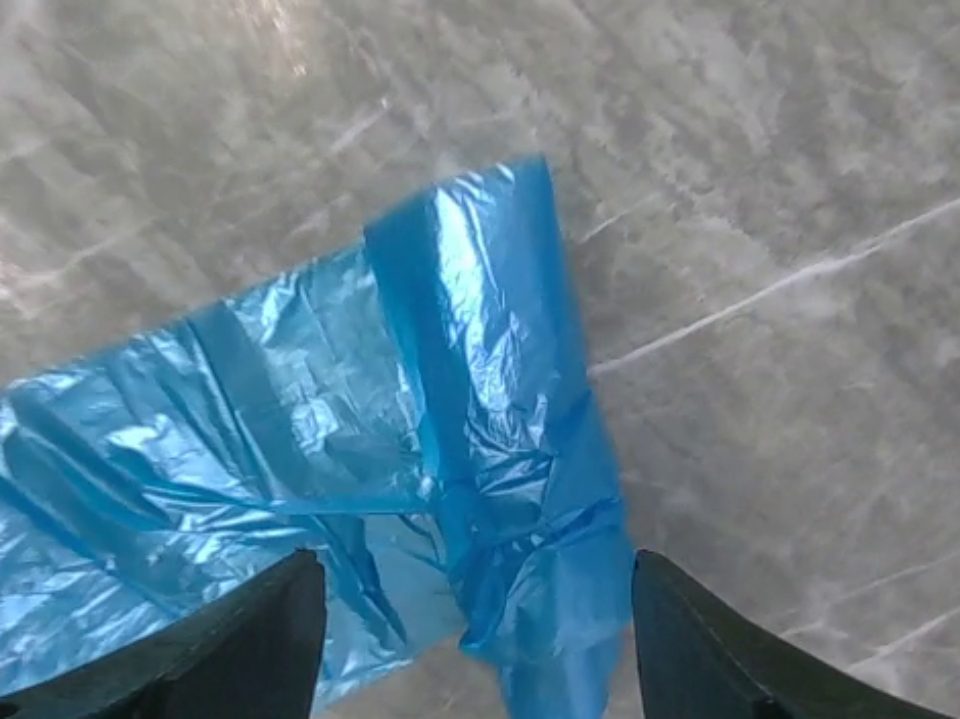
Do you know how far the fingertips are from the blue trash bag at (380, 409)? 6.1 cm
